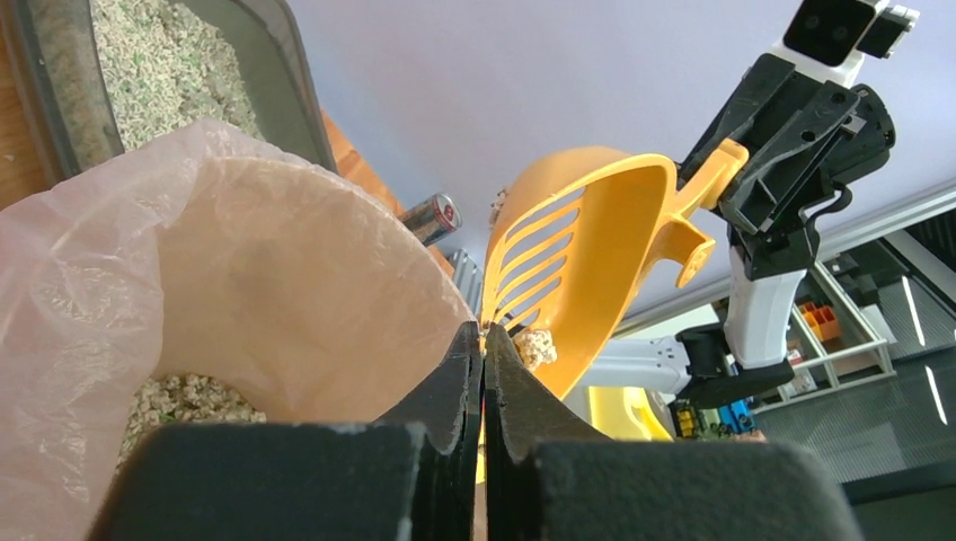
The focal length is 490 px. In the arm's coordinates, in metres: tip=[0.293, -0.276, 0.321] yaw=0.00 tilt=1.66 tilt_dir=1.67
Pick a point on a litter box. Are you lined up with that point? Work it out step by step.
Litter box: pixel (68, 107)
Spot straight below the gripper: (354, 396)
Offset right in the picture: about -0.151 m
Offset up in the picture: about 0.216 m
Picture right, in the arm's axes = (cos(yaw), sin(yaw)) = (cos(0.00), sin(0.00)) = (1.000, 0.000)
Picture up, in the arm's axes = (-sin(yaw), cos(yaw)) = (0.000, 1.000)
Move = offset right * picture right + offset up * picture up = -0.151 * (1.000, 0.000) + 0.216 * (0.000, 1.000) = (-0.151, 0.216) m
Target = tip + move = (0.293, -0.276) + (-0.151, 0.216) = (0.142, -0.060) m
Distance to move = sqrt((-0.151)^2 + 0.216^2) = 0.264 m
Lined up (within 0.02 m)? 0.264 >= 0.02, so no
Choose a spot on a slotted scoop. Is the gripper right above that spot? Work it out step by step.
Slotted scoop: pixel (592, 222)
Spot straight below the gripper: (354, 396)
Offset right in the picture: about 0.029 m
Offset up in the picture: about 0.059 m
Picture right, in the arm's axes = (cos(yaw), sin(yaw)) = (cos(0.00), sin(0.00)) = (1.000, 0.000)
Picture up, in the arm's axes = (-sin(yaw), cos(yaw)) = (0.000, 1.000)
Move = offset right * picture right + offset up * picture up = 0.029 * (1.000, 0.000) + 0.059 * (0.000, 1.000) = (0.029, 0.059) m
Target = tip + move = (0.293, -0.276) + (0.029, 0.059) = (0.322, -0.217) m
Distance to move = sqrt(0.029^2 + 0.059^2) = 0.066 m
Lined up (within 0.02 m)? 0.066 >= 0.02, so no
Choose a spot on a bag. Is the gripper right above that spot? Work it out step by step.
Bag: pixel (207, 262)
Spot straight below the gripper: (354, 396)
Offset right in the picture: about -0.047 m
Offset up in the picture: about 0.089 m
Picture right, in the arm's axes = (cos(yaw), sin(yaw)) = (cos(0.00), sin(0.00)) = (1.000, 0.000)
Picture up, in the arm's axes = (-sin(yaw), cos(yaw)) = (0.000, 1.000)
Move = offset right * picture right + offset up * picture up = -0.047 * (1.000, 0.000) + 0.089 * (0.000, 1.000) = (-0.047, 0.089) m
Target = tip + move = (0.293, -0.276) + (-0.047, 0.089) = (0.246, -0.187) m
Distance to move = sqrt((-0.047)^2 + 0.089^2) = 0.101 m
Lined up (within 0.02 m)? 0.101 >= 0.02, so no
